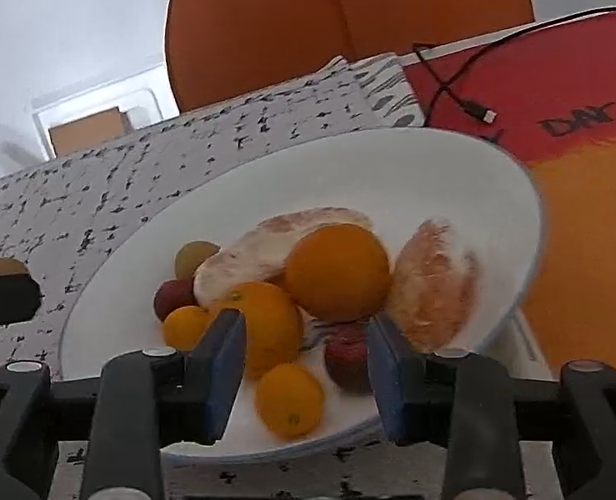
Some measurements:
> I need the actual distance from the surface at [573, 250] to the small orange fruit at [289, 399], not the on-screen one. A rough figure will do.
15 cm
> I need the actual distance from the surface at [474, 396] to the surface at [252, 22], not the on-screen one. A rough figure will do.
74 cm
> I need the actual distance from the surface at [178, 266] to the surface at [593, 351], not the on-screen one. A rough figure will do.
19 cm
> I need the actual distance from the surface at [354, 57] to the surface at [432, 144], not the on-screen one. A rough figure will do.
55 cm
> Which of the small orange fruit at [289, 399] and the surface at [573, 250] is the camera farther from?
the surface at [573, 250]
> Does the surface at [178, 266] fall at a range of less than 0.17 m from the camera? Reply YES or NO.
NO
